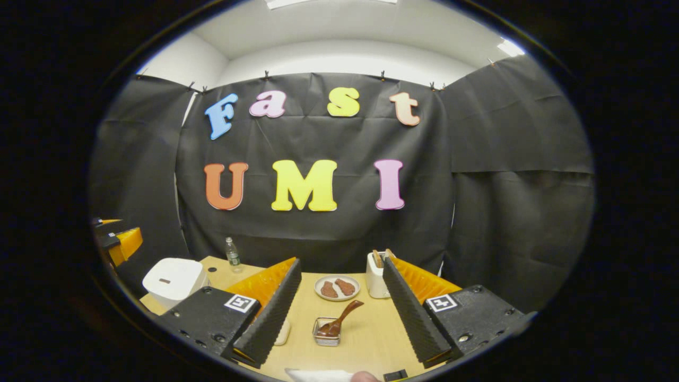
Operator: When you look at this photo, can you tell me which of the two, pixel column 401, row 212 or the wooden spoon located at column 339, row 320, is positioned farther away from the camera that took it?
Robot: pixel column 401, row 212
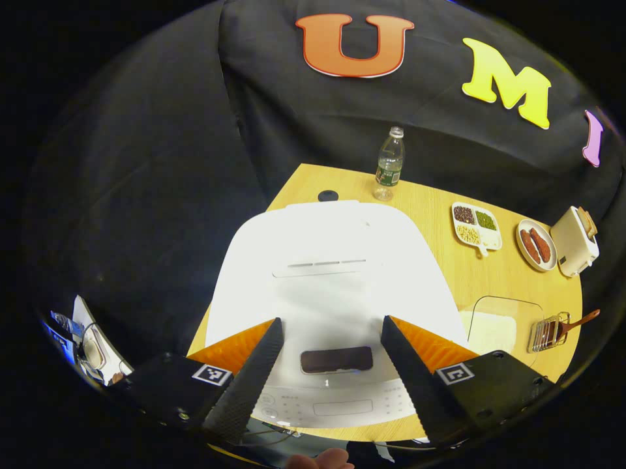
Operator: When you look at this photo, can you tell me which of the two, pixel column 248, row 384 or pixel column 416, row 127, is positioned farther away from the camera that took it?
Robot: pixel column 416, row 127
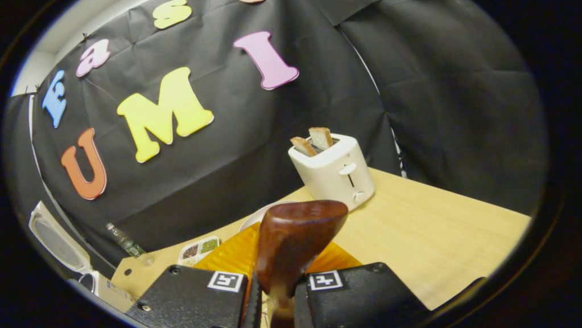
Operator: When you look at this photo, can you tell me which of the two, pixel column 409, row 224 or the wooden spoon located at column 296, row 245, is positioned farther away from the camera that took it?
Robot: pixel column 409, row 224
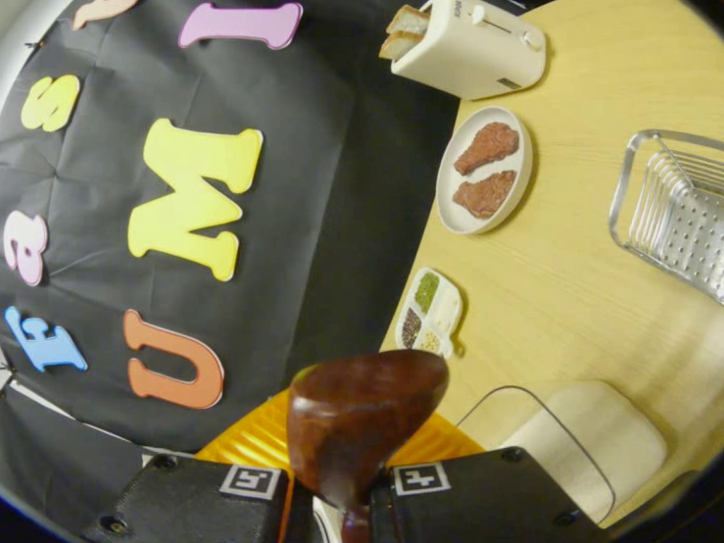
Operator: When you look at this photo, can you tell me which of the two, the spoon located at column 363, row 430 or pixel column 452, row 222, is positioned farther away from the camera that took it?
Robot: pixel column 452, row 222
